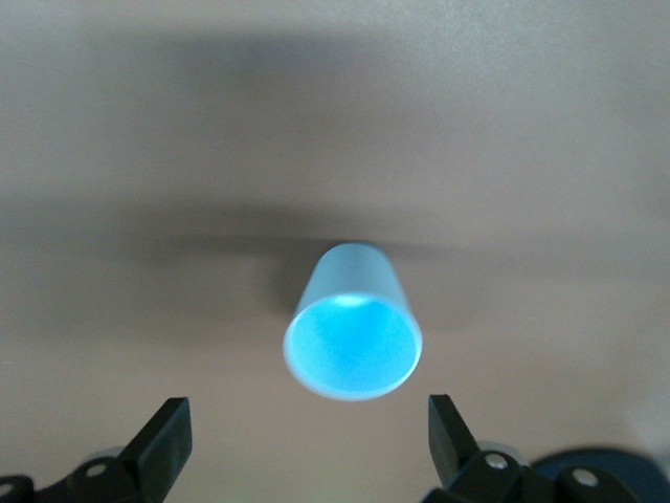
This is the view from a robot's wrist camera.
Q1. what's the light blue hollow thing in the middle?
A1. a plain cup

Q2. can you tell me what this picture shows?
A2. a light blue cup on a plain pale surface, with the black fingers of a gripper poking in at the bottom.

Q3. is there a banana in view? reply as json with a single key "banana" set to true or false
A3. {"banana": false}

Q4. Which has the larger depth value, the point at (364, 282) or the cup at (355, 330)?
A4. the cup at (355, 330)

